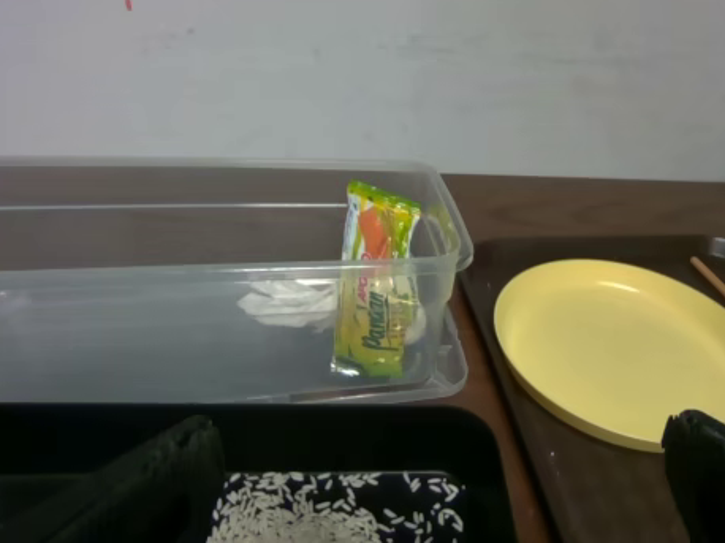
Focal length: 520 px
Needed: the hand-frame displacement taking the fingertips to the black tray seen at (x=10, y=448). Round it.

20 cm to the left, 11 cm down, 11 cm forward

